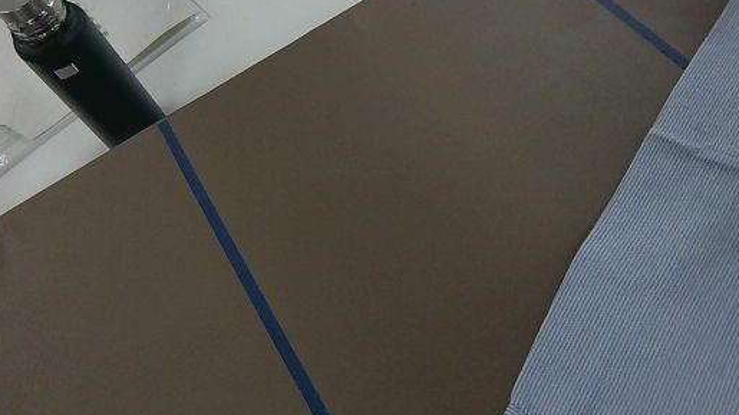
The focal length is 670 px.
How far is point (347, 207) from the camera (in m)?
0.550
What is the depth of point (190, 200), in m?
0.579
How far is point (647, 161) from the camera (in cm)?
52.3
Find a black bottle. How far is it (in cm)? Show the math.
Position in the image: (59, 42)
Opposite edges: (46, 83), (99, 33)
Size in pixels = √((99 − 46)² + (83 − 33)²) = 73 px
Physical size ≈ 6.7 cm
Depth = focal length × physical size ÷ size in pixels = 670 × 6.7 ÷ 73 = 61.5 cm
